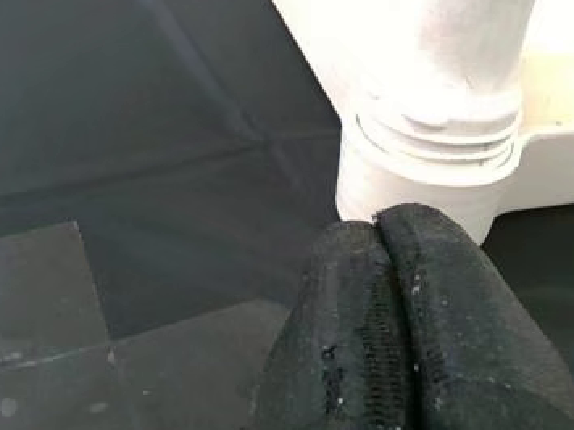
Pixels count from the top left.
In the actual world, the spot at x=284, y=268 is how far from the spot at x=363, y=279?
(A) 10.2 cm
(B) 5.7 cm
(C) 18.0 cm
Answer: A
Between the spot at x=52, y=187 and the spot at x=278, y=136, what's the distance?
(A) 3.3 cm
(B) 1.6 cm
(C) 7.1 cm
(D) 15.1 cm
Answer: C
From this vantage point, how far off is the spot at x=373, y=417?
(A) 5.4 cm
(B) 3.3 cm
Answer: A
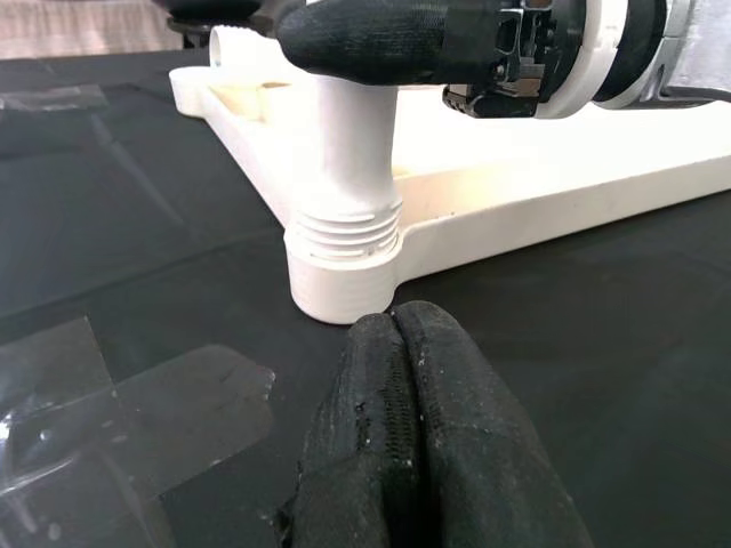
In the actual world, the spot at x=208, y=405 is how far from the spot at x=434, y=248?
(A) 39.8 cm
(B) 21.0 cm
(C) 11.1 cm
Answer: C
Between the spot at x=179, y=446 and the spot at x=655, y=274, what's the distance?
(A) 14.9 cm
(B) 23.1 cm
Answer: B
From this vantage point, how far off is the spot at x=165, y=332?
(A) 60.4 cm
(B) 32.3 cm
(C) 17.3 cm
(D) 9.2 cm
Answer: C
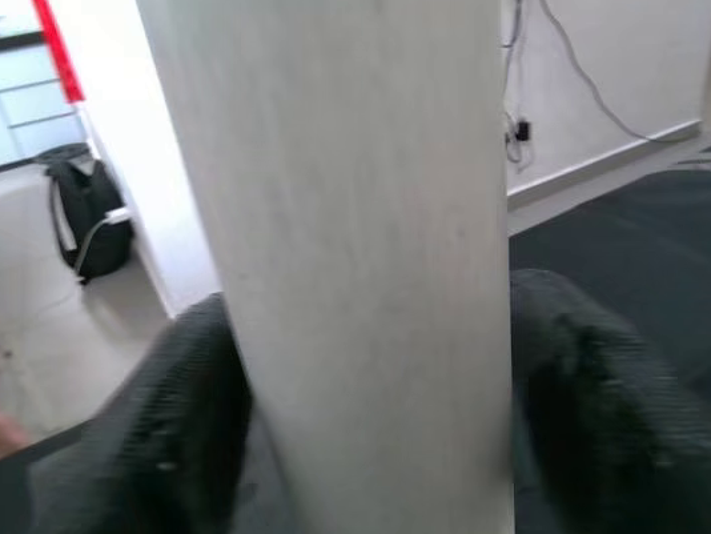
In the actual world, the spot at x=478, y=267 is how far from the spot at x=302, y=438?
(A) 1.5 cm
(B) 3.1 cm
Answer: B
Between the spot at x=565, y=341 and the spot at x=453, y=526, what's the distance?
(A) 5.2 cm
(B) 1.0 cm
(C) 3.0 cm
(D) 1.7 cm
Answer: C
From this vantage point, how far off is the spot at x=302, y=438?
(A) 63.4 cm
(B) 14.5 cm
(C) 30.4 cm
(D) 7.0 cm
Answer: D
